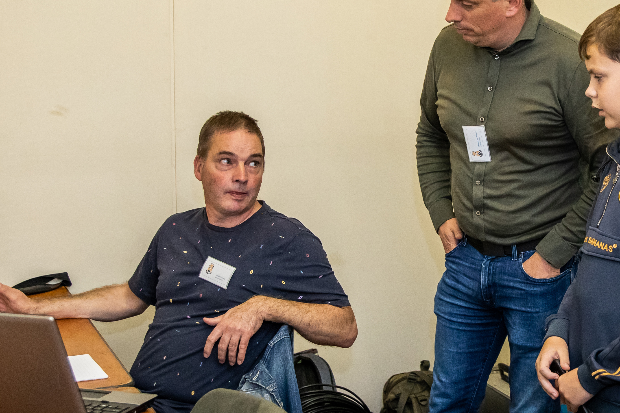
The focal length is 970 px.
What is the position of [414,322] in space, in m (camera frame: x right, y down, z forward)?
(0.42, 0.47, 3.88)

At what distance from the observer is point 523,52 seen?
2677mm

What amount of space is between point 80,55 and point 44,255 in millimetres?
688

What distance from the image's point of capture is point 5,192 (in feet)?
11.2

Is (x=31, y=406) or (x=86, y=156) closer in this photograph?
(x=31, y=406)

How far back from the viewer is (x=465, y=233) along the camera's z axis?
283cm

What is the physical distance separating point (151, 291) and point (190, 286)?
0.22 metres

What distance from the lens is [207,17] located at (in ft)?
11.6

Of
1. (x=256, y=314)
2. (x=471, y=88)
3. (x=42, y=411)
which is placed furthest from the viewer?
(x=471, y=88)

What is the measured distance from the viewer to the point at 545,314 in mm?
2601

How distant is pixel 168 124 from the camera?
354cm

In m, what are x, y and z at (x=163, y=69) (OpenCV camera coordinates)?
(-0.50, -0.48, 3.51)

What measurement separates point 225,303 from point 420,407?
1136mm

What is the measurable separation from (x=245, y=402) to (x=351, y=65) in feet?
6.96

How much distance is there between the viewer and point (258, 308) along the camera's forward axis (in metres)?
2.37

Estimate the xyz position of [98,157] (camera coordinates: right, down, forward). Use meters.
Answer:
(-0.71, -0.17, 3.48)

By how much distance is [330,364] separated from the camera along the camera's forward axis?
374cm

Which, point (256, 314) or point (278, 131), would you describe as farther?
point (278, 131)

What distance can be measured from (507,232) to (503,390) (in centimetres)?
108

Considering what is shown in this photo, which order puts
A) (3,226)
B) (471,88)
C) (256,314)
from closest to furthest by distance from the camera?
(256,314) → (471,88) → (3,226)

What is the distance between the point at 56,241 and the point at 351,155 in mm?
1089

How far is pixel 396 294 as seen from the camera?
385 cm

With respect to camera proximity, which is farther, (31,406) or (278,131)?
(278,131)
